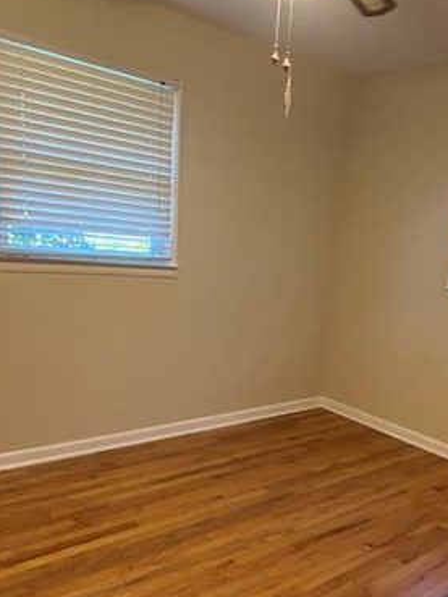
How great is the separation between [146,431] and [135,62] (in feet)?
6.97

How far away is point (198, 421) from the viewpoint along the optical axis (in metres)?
3.86

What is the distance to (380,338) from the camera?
4016 millimetres

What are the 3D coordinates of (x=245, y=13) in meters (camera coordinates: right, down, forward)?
(0.15, -1.50, 3.32)

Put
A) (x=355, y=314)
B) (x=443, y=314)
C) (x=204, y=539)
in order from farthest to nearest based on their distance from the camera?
(x=355, y=314)
(x=443, y=314)
(x=204, y=539)

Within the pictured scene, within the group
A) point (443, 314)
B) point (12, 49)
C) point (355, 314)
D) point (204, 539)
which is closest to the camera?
point (204, 539)

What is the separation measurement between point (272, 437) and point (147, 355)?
3.30ft

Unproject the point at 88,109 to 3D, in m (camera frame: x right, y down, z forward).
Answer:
(-0.67, -0.94, 3.24)

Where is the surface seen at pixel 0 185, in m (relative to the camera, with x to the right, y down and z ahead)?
(-1.05, -0.51, 3.04)

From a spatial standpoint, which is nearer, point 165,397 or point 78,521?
point 78,521

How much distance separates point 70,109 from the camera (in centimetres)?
318

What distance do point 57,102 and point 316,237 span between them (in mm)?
1950

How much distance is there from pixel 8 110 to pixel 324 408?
291 centimetres

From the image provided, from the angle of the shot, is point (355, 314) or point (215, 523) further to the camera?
point (355, 314)

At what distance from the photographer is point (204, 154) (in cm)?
365

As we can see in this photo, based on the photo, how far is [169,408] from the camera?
3.73 metres

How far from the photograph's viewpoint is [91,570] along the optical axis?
2.21 m

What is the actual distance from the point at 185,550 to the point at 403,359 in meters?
2.18

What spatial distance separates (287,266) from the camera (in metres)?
4.14

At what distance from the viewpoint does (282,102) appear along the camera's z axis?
3.94 m

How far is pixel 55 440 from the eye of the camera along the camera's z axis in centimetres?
332

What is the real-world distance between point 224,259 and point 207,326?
0.45 m

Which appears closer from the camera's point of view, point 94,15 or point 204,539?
point 204,539
